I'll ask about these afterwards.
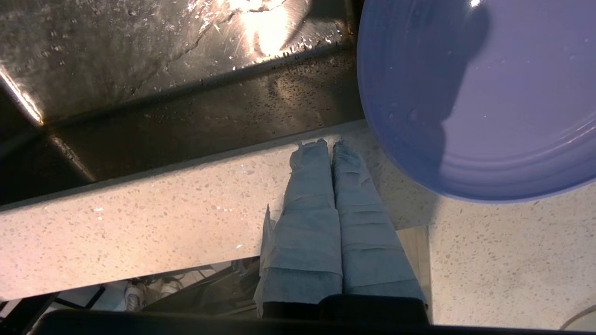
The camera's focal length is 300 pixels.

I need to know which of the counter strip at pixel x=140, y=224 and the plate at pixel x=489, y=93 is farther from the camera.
the counter strip

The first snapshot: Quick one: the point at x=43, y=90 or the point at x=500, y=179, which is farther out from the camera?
the point at x=43, y=90

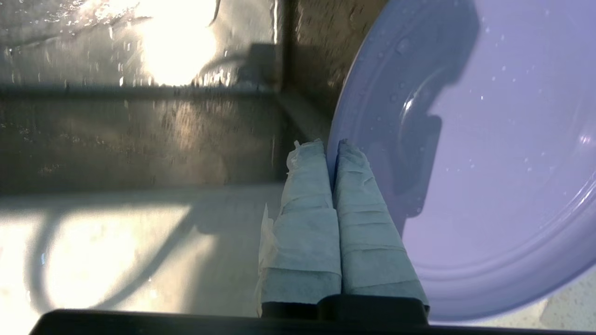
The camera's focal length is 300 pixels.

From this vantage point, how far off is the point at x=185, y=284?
15.1 centimetres

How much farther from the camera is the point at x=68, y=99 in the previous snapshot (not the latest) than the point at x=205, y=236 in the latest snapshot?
26.7 centimetres

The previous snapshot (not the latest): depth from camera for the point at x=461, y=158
20.1 centimetres

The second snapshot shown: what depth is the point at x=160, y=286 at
14.9 centimetres

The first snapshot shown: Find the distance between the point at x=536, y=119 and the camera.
18.6 centimetres

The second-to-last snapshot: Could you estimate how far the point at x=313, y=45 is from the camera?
36.4 centimetres

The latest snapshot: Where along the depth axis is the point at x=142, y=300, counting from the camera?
14.9 centimetres

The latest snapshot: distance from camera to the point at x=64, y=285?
13.7 centimetres

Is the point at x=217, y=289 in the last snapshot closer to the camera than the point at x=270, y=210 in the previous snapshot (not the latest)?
yes

